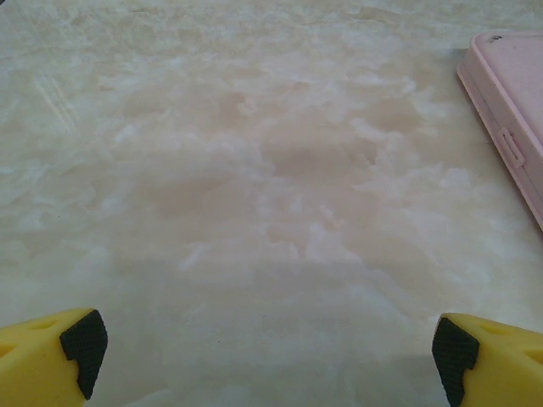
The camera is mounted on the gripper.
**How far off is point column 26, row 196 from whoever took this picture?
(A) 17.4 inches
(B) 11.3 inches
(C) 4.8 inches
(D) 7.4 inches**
D

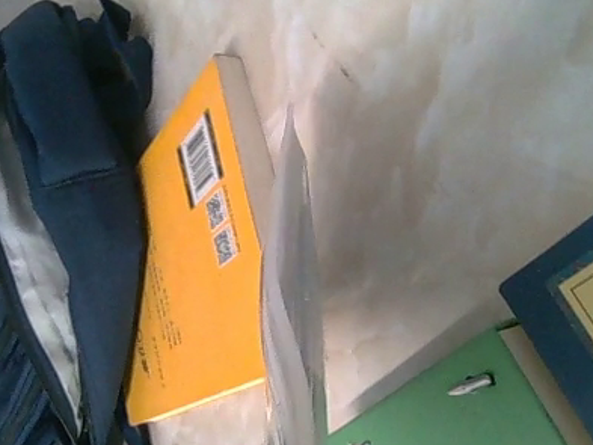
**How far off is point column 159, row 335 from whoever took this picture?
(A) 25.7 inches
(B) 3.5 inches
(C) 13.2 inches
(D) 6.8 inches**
C

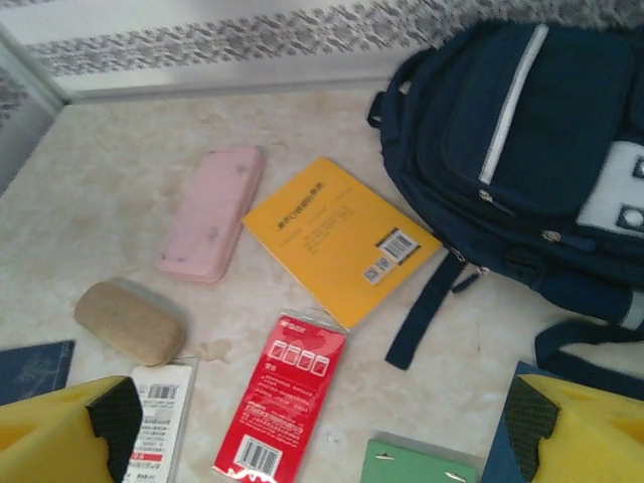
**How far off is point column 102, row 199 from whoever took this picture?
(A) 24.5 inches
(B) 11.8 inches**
A

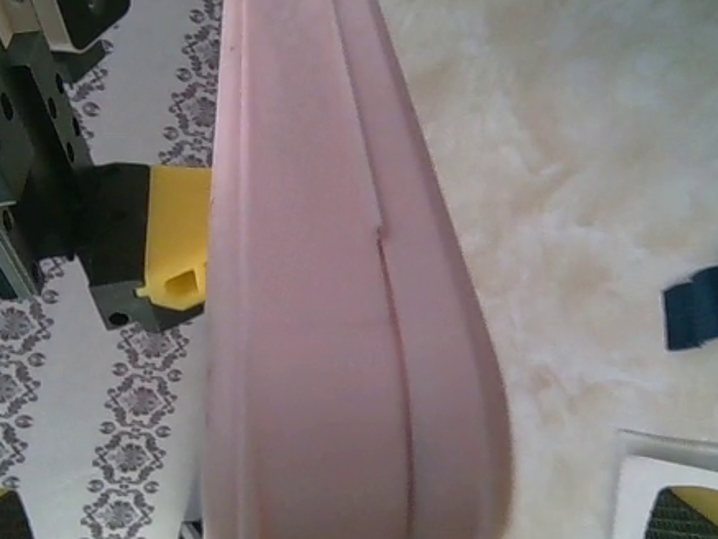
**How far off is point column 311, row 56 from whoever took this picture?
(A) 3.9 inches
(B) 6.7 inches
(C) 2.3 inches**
A

